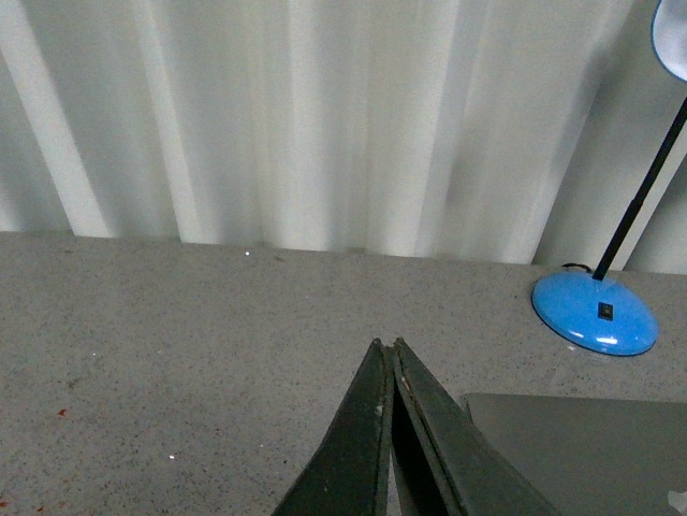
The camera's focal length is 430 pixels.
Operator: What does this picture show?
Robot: A speckled grey surface in front of a pale curtain, with a blue-based lamp on the right, a flat dark grey panel near the lower right, and dark gripper fingers reaching in from the bottom.
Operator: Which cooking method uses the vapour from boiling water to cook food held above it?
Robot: Steaming
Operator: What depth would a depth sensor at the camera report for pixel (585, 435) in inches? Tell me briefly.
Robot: The distance between the lens and pixel (585, 435) is 14.7 inches.
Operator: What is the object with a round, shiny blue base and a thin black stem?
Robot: It looks like a desk lamp.
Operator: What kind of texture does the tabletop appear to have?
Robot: Fine grey speckles
